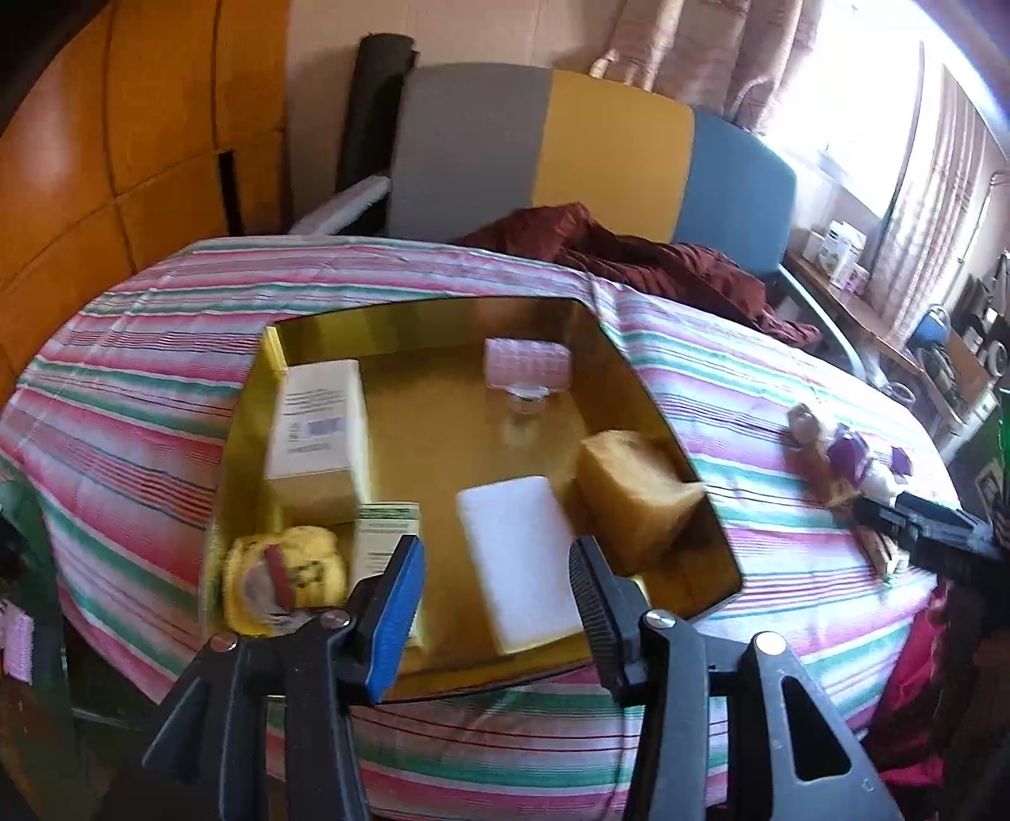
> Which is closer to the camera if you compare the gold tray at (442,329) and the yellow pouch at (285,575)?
The yellow pouch
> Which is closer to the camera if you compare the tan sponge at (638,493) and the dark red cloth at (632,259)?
The tan sponge
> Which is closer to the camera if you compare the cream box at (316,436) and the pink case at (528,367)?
The cream box
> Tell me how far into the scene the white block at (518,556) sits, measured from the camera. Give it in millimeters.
Approximately 199 mm
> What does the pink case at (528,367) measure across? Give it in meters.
Approximately 0.068 m
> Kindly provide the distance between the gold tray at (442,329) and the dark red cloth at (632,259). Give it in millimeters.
Approximately 425 mm
